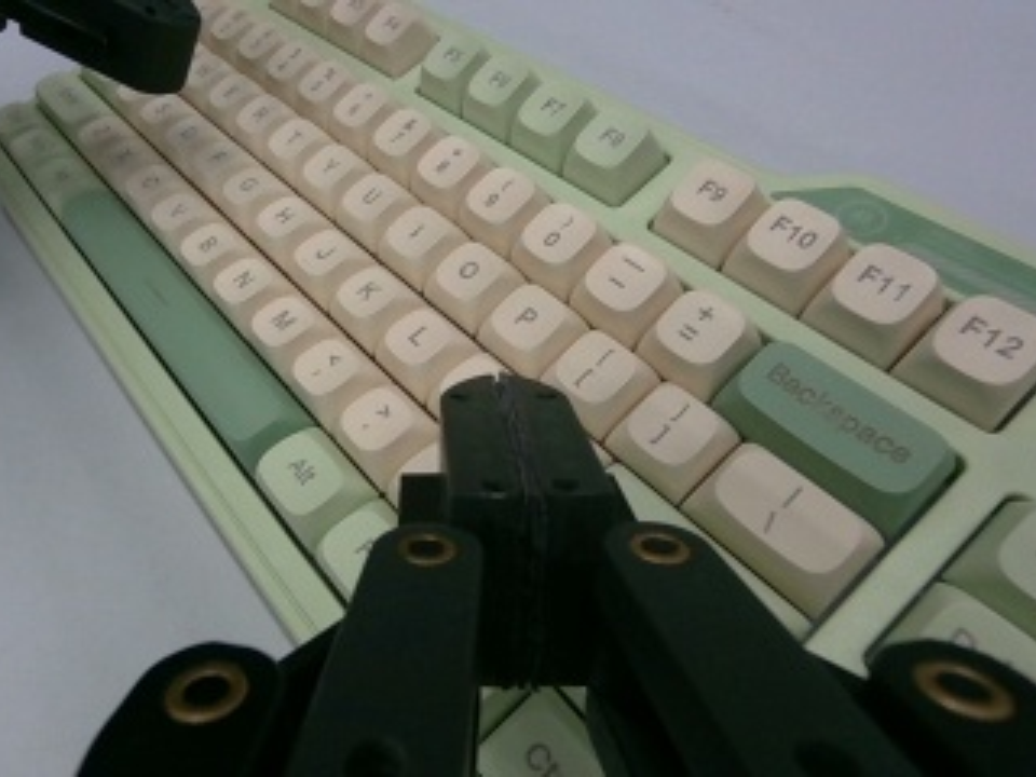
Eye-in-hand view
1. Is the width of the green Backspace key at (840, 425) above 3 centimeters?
no
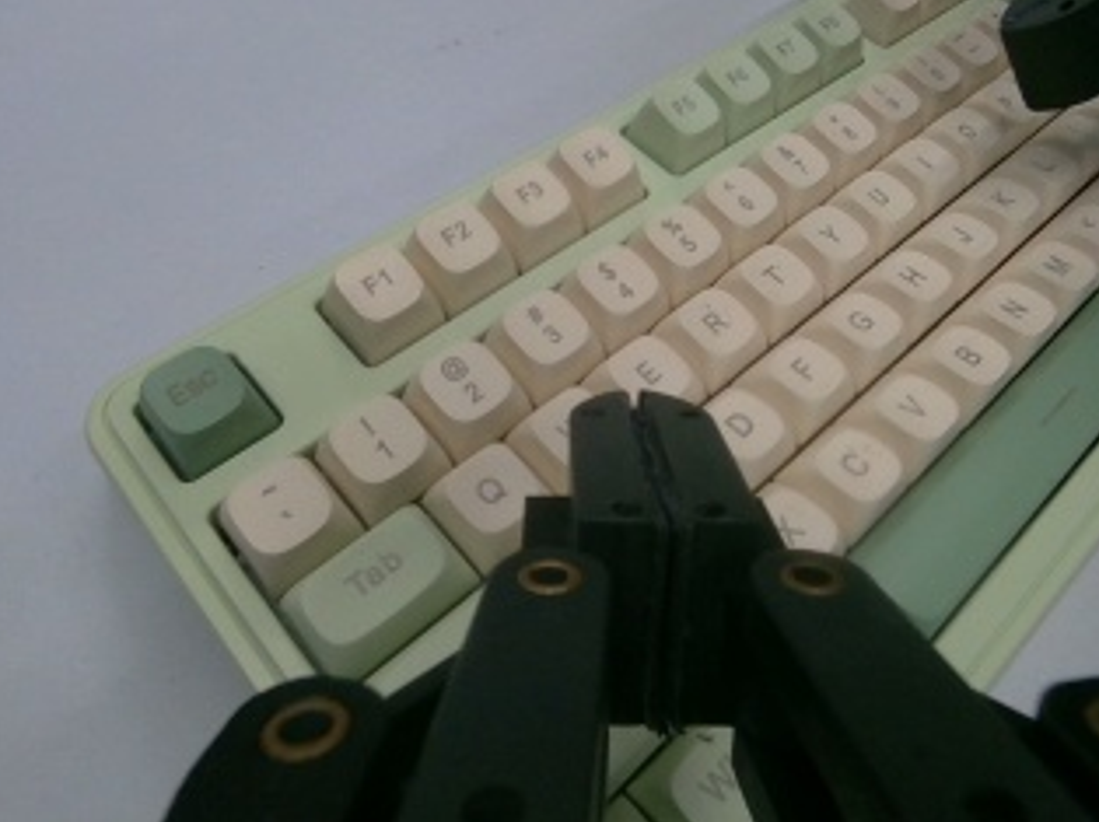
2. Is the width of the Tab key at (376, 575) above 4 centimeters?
no
